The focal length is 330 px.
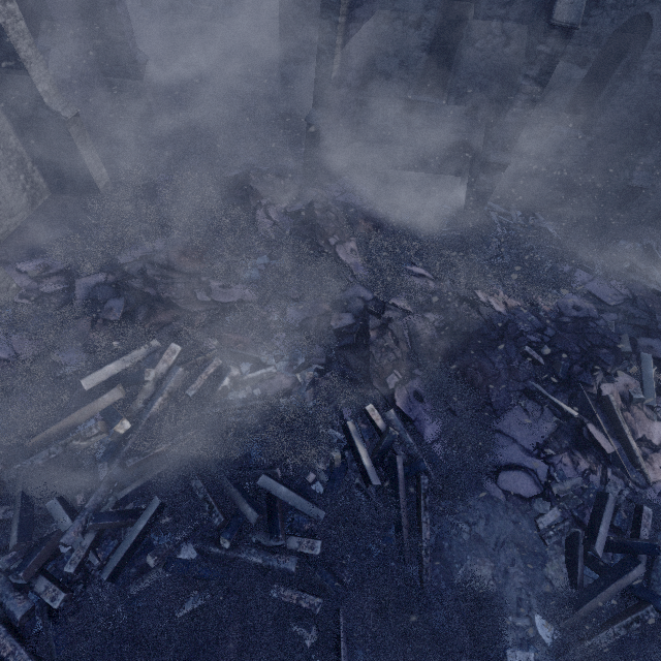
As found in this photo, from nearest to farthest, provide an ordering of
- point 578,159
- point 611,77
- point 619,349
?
1. point 619,349
2. point 611,77
3. point 578,159

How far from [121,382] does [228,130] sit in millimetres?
10335

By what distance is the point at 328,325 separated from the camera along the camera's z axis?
7406 mm

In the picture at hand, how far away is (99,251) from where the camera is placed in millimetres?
7898

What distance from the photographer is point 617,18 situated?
795cm

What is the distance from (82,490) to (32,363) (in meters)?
2.56

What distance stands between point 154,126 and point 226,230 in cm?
646

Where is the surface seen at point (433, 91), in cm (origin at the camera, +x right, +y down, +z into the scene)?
(301, -701, 970)

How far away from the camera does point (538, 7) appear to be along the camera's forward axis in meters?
7.74

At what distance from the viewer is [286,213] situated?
9.66 meters

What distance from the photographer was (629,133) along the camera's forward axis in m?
9.86

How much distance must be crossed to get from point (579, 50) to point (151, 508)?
13874 mm

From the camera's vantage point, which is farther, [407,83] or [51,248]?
[407,83]

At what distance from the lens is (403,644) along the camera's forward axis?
459cm

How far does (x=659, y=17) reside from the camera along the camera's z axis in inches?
310

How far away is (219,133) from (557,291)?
12332 mm

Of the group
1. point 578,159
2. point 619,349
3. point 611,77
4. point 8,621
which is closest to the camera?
point 8,621

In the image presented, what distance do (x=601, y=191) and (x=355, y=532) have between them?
12.5 metres

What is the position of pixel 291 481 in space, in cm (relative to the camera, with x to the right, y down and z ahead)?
(-65, 252, 551)

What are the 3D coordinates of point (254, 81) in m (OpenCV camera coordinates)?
(-3.46, -11.36, 15.05)

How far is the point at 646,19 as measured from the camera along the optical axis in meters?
8.16

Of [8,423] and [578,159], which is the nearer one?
[8,423]

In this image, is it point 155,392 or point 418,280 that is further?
point 418,280
